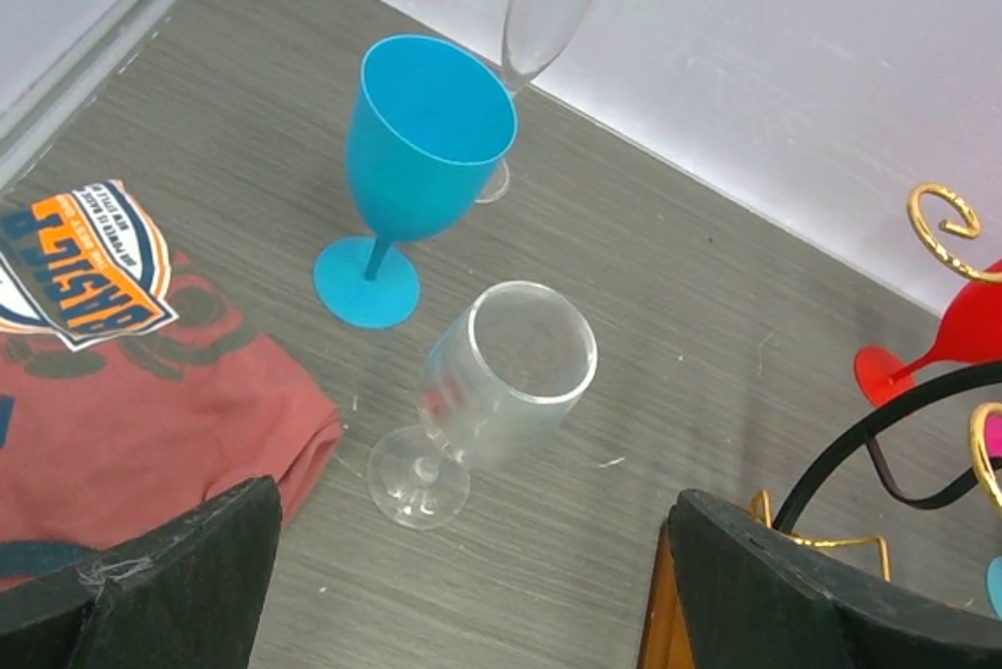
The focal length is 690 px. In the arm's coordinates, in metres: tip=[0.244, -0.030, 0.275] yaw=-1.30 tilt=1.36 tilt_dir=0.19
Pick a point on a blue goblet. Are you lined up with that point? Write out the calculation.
Blue goblet: pixel (434, 127)
Spot straight below the gripper: (305, 654)
Offset right in the picture ≈ 0.024 m
Offset up in the picture ≈ 0.272 m
Picture right, in the arm's axes = (cos(yaw), sin(yaw)) = (cos(-1.30), sin(-1.30)) = (0.267, -0.964)
Picture up, in the arm's axes = (-sin(yaw), cos(yaw)) = (0.964, 0.267)
Move = offset right × picture right + offset up × picture up = 0.024 × (0.267, -0.964) + 0.272 × (0.964, 0.267) = (0.269, 0.049) m
Goal = tip + move = (0.244, -0.030) + (0.269, 0.049) = (0.513, 0.019) m
Length of the move = √(0.269² + 0.049²) = 0.273 m
Lined up (within 0.02 m)? 0.273 ≥ 0.02, so no
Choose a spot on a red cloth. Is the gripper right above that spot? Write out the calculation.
Red cloth: pixel (51, 443)
Spot straight below the gripper: (305, 654)
Offset right in the picture ≈ -0.136 m
Offset up in the picture ≈ 0.082 m
Picture right, in the arm's axes = (cos(yaw), sin(yaw)) = (cos(-1.30), sin(-1.30)) = (0.267, -0.964)
Picture up, in the arm's axes = (-sin(yaw), cos(yaw)) = (0.964, 0.267)
Move = offset right × picture right + offset up × picture up = -0.136 × (0.267, -0.964) + 0.082 × (0.964, 0.267) = (0.043, 0.153) m
Goal = tip + move = (0.244, -0.030) + (0.043, 0.153) = (0.287, 0.123) m
Length of the move = √(0.043² + 0.153²) = 0.159 m
Lined up (within 0.02 m)? 0.159 ≥ 0.02, so no
